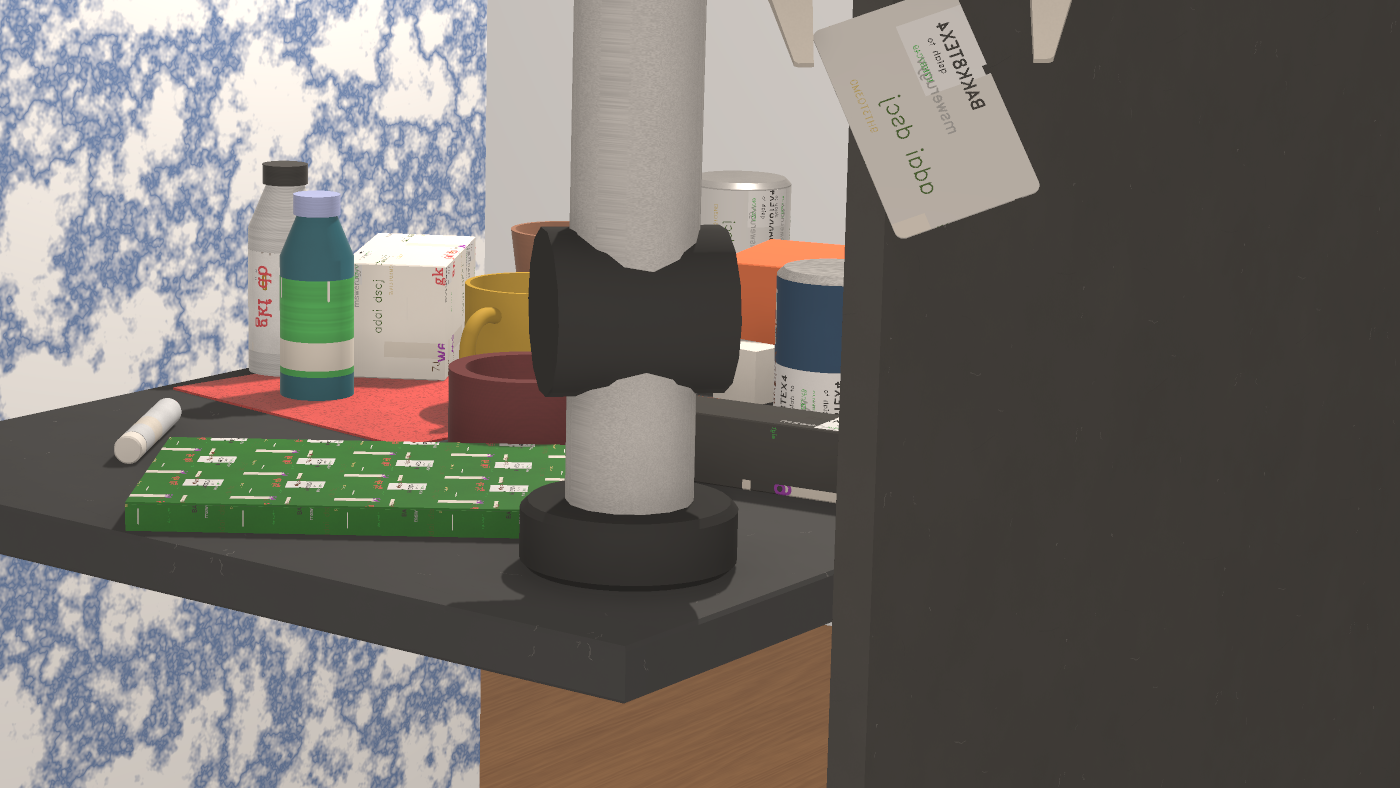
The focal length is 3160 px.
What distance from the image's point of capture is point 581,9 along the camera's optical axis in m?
1.569

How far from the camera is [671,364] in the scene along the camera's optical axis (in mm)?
1592

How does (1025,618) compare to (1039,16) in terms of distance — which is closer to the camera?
(1039,16)

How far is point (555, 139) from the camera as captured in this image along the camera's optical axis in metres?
4.835

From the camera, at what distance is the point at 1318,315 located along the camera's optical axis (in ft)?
5.773

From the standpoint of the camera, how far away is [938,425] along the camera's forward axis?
4.686 ft

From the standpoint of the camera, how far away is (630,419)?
159.9cm

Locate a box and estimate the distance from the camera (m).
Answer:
(410,304), 2.080 m

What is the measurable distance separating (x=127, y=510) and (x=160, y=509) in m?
0.018

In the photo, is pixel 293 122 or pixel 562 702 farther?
pixel 562 702

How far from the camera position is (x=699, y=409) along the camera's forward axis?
72.12 inches

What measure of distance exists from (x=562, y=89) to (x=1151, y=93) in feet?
10.834

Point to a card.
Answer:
(925,114)

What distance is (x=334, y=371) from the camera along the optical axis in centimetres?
201.9

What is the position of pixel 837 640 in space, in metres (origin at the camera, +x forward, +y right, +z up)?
(1.415, 0.062, -0.110)

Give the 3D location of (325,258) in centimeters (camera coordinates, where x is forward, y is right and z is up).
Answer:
(200.2, -23.7, 8.6)

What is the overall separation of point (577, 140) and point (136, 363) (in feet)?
3.188

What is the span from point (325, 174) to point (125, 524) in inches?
38.13

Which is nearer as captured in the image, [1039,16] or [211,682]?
[1039,16]
